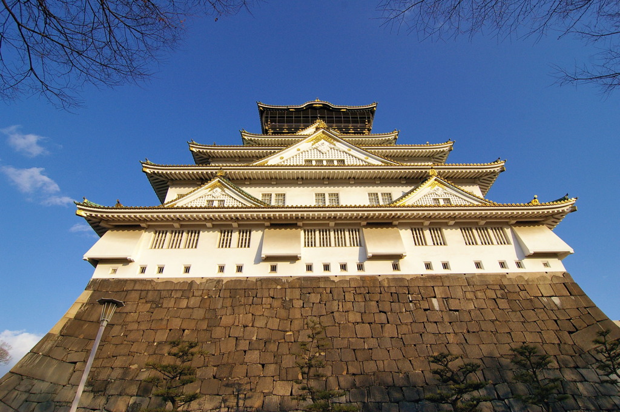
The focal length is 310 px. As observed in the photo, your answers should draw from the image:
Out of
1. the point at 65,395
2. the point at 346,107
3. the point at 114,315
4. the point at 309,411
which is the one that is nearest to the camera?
the point at 309,411

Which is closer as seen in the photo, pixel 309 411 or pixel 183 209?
pixel 309 411

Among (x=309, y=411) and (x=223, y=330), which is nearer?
(x=309, y=411)

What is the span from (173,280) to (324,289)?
610 cm

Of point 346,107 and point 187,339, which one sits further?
point 346,107

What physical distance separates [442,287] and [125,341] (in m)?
11.9

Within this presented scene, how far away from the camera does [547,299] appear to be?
39.5ft

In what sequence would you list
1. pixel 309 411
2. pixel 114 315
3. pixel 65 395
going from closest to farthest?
pixel 309 411, pixel 65 395, pixel 114 315

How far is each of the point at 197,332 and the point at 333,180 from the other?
1043cm

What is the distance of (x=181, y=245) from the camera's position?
13.4 metres

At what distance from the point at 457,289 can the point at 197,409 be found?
10.0 meters

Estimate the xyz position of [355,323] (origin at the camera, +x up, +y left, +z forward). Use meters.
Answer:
(-4.25, -1.65, 11.16)

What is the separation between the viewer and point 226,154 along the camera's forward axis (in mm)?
20188

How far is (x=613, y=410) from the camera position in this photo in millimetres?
9250

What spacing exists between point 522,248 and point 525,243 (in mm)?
256

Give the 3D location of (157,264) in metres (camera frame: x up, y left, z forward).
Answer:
(-2.44, 6.38, 12.89)

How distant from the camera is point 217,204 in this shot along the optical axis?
14.7 m

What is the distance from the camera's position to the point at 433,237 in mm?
13680

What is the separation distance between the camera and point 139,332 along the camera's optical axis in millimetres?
11062

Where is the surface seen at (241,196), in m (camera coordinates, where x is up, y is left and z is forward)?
(0.47, 3.25, 14.63)

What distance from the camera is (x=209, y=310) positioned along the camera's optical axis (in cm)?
1155

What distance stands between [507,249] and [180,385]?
1336 cm

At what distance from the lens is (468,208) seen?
524 inches
